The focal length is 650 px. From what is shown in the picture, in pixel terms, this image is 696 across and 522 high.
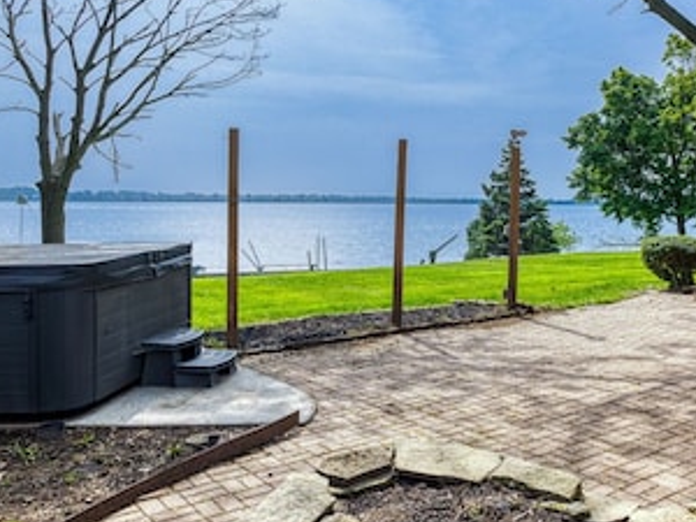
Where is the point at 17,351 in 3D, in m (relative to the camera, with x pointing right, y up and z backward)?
(-1.94, -0.52, -4.41)

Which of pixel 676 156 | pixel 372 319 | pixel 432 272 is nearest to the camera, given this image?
pixel 372 319

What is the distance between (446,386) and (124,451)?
2.34 meters

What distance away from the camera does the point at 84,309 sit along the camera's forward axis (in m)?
4.54

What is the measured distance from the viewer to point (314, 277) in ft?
45.6

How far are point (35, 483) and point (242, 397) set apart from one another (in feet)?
5.03

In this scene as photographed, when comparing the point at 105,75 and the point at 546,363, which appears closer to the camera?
the point at 546,363

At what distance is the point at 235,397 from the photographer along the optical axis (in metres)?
4.97

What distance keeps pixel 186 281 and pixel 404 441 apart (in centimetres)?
297

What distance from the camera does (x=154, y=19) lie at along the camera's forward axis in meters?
9.13

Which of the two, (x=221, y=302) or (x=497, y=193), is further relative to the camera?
(x=497, y=193)

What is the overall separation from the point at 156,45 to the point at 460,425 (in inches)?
283

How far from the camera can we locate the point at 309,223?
72.5 meters

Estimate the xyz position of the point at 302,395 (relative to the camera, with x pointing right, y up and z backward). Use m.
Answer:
(-0.29, -0.96, -5.03)

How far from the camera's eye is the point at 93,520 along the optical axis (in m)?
3.24

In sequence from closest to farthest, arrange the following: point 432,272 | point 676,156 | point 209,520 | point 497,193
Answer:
point 209,520, point 432,272, point 676,156, point 497,193

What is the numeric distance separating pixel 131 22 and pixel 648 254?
860 cm

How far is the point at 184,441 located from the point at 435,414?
62.1 inches

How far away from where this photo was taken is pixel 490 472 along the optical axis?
319cm

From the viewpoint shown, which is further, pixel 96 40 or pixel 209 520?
pixel 96 40

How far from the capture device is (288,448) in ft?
13.2

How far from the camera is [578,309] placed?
876 cm

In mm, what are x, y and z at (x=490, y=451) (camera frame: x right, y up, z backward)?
(835, -1071, -3744)
